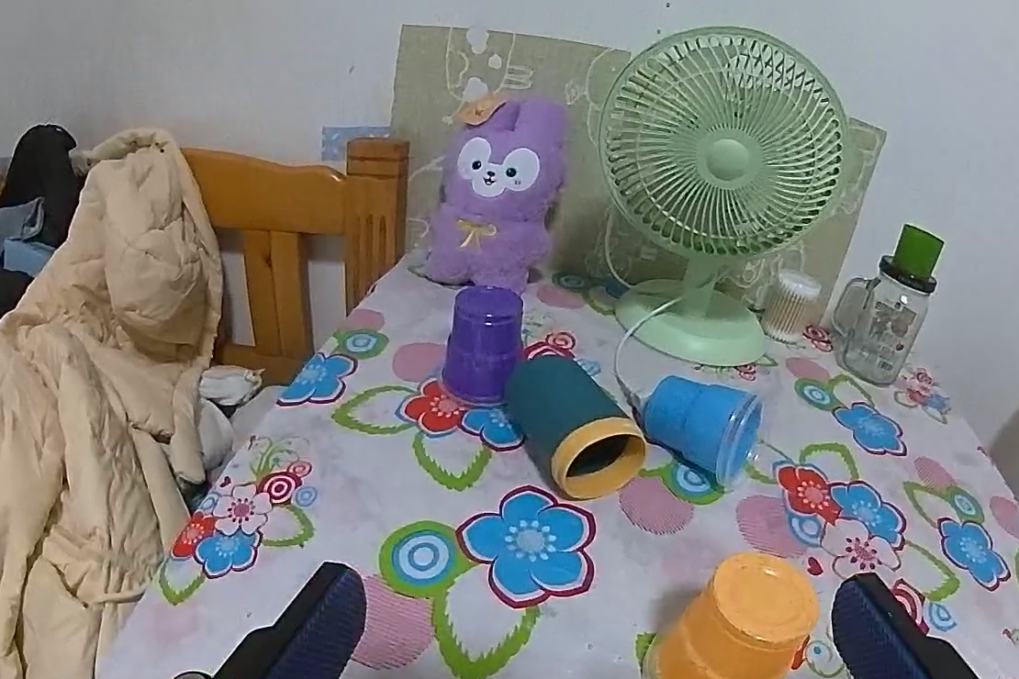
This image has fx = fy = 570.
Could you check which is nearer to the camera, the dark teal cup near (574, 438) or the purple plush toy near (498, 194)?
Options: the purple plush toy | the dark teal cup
the dark teal cup
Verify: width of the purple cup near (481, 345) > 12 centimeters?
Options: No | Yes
No
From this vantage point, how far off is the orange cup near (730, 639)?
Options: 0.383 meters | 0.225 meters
0.225 meters
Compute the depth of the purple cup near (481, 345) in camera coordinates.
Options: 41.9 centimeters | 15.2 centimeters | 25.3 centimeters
41.9 centimeters
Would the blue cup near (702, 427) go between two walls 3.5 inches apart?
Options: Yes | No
Yes
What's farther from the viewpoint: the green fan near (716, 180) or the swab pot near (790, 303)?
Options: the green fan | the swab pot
the swab pot
